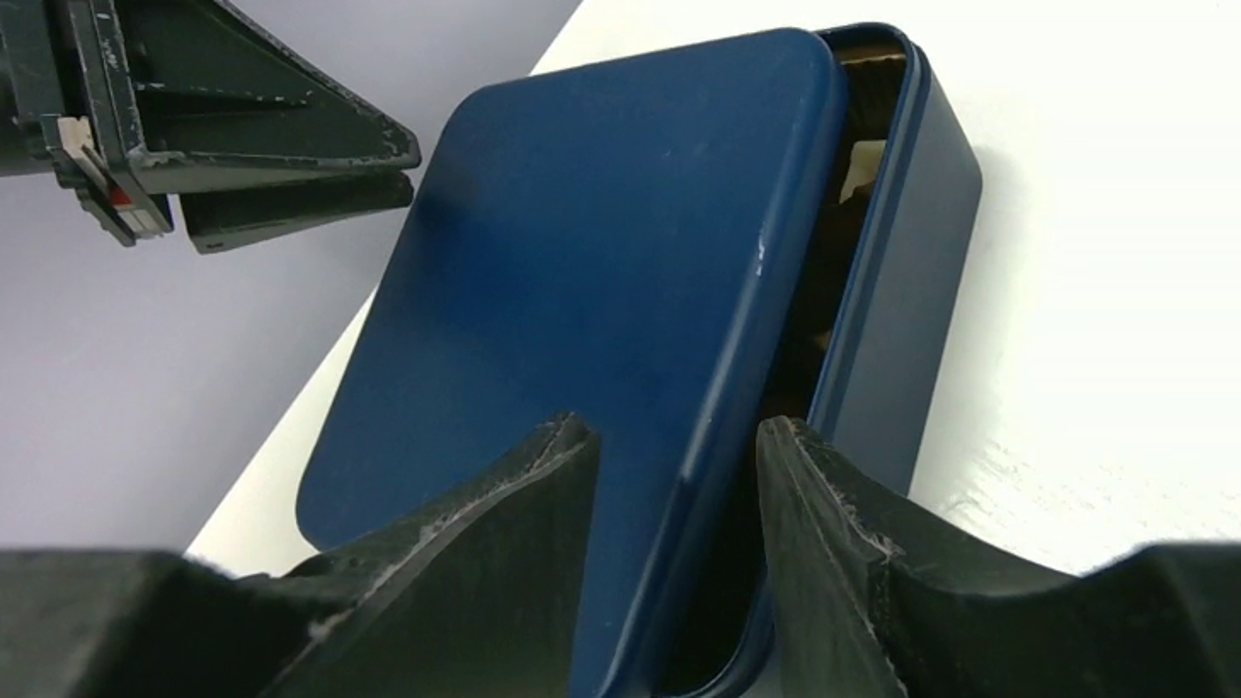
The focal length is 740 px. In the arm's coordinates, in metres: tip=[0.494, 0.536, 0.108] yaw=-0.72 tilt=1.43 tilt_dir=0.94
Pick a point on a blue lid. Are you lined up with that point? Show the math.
Blue lid: at (586, 290)
Going straight down, the gripper lands at: (703, 443)
Offset right in the image ≈ -0.035 m
Offset up in the image ≈ 0.052 m
Image right, in the arm's axes = (cos(yaw), sin(yaw)) = (cos(-0.72), sin(-0.72)) = (0.752, -0.659)
Image up, in the arm's axes = (-sin(yaw), cos(yaw)) = (0.659, 0.752)
Move = offset right * image right + offset up * image up = -0.035 * (0.752, -0.659) + 0.052 * (0.659, 0.752) = (0.008, 0.062) m
New position = tip + move = (0.494, 0.536) + (0.008, 0.062) = (0.502, 0.598) m
Length of the move = sqrt(0.008^2 + 0.062^2) = 0.063 m
Lined up (within 0.02 m)? 0.063 >= 0.02, so no
